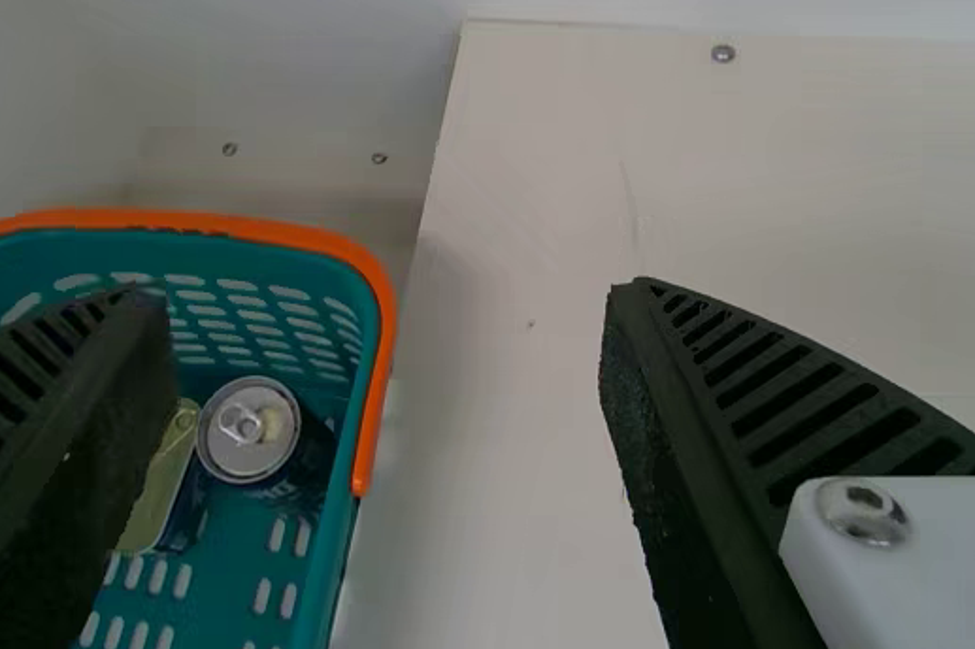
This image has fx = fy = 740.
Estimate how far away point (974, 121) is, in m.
0.420
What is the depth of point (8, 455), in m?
0.079
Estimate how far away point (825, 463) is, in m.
0.079
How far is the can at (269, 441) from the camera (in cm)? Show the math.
Physical span ≈ 5.1 cm
Edges: (246, 491), (292, 394)
Apparent span = √((292 − 246)² + (491 − 394)²) = 107 px
Distance = focal length × physical span ÷ apparent span = 740 × 5.1 ÷ 107 = 35.3 cm
